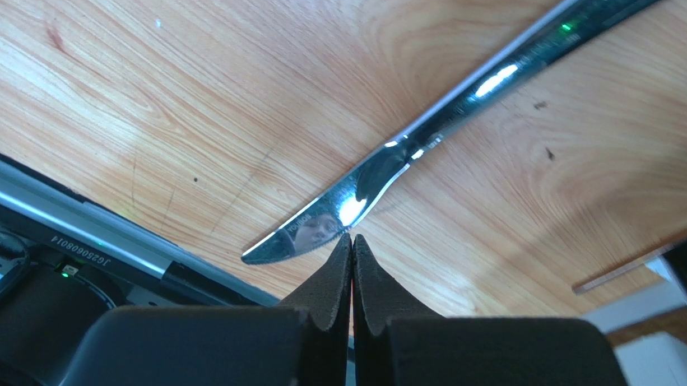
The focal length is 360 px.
(1) Camera-to-surface at (593, 260) range? Use a full sentence.
Solution: The camera is separated from the surface at (593, 260) by 15.5 cm.
(2) Camera-to-surface at (131, 148) range? Use a full sentence.
Solution: The camera is separated from the surface at (131, 148) by 17.0 cm.
(3) Camera-to-surface at (311, 43) range? Use a full sentence.
Solution: The camera is separated from the surface at (311, 43) by 12.1 cm.
(4) Camera-to-surface at (487, 240) range? Use a full sentence.
Solution: The camera is separated from the surface at (487, 240) by 16.0 cm.
(5) Camera-to-surface at (385, 161) range? Use a full sentence.
Solution: The camera is separated from the surface at (385, 161) by 14.2 cm.
(6) Camera-to-surface at (432, 270) range? Use a full sentence.
Solution: The camera is separated from the surface at (432, 270) by 18.0 cm.
(7) How long would a straight line from the surface at (311, 43) to the surface at (432, 270) be? Use a full sentence.
Solution: The segment joining the surface at (311, 43) and the surface at (432, 270) has a length of 12.0 cm.
(8) Guess how far the surface at (60, 29) is from the lens. Use a full sentence.
Solution: The distance from the camera to the surface at (60, 29) is 13.7 cm.
